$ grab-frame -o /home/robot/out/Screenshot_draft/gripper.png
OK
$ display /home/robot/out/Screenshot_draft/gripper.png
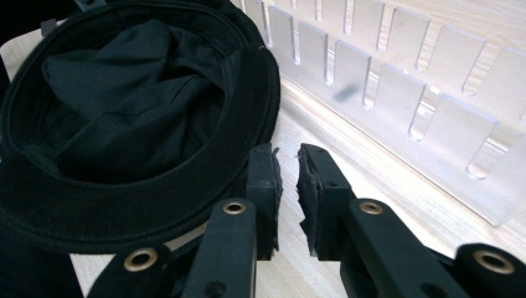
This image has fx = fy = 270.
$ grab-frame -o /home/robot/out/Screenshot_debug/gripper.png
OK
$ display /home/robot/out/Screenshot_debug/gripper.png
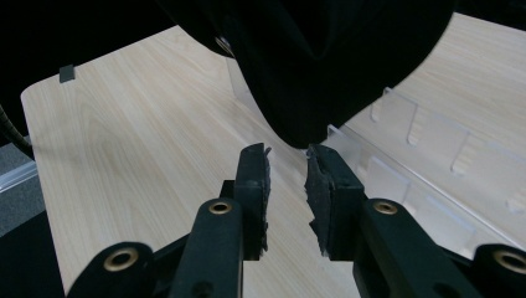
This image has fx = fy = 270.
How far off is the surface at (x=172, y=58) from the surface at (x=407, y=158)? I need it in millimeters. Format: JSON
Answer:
{"result_mm": 354}
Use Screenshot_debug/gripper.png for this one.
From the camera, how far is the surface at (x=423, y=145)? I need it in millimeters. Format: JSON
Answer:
{"result_mm": 213}
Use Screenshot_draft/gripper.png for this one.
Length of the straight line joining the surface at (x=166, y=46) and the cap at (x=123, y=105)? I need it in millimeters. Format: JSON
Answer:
{"result_mm": 77}
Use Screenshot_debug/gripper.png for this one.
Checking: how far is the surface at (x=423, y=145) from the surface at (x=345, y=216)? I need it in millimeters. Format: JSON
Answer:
{"result_mm": 172}
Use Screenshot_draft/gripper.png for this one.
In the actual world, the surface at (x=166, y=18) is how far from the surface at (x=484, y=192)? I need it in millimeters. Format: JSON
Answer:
{"result_mm": 306}
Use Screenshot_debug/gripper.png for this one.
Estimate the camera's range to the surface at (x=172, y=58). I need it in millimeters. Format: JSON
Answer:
{"result_mm": 414}
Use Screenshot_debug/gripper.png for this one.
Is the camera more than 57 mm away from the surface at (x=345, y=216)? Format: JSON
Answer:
{"result": true}
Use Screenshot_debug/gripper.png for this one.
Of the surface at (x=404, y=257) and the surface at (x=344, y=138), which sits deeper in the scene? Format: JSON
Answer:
{"result": "surface at (x=344, y=138)"}
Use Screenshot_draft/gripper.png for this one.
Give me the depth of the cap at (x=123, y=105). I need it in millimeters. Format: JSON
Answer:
{"result_mm": 205}
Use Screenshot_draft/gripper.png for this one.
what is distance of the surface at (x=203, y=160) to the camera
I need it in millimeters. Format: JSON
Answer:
{"result_mm": 179}
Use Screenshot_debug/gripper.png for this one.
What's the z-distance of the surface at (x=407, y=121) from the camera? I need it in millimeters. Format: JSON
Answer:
{"result_mm": 215}
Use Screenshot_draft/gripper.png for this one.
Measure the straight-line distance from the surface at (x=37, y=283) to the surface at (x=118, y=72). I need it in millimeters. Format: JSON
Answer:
{"result_mm": 164}
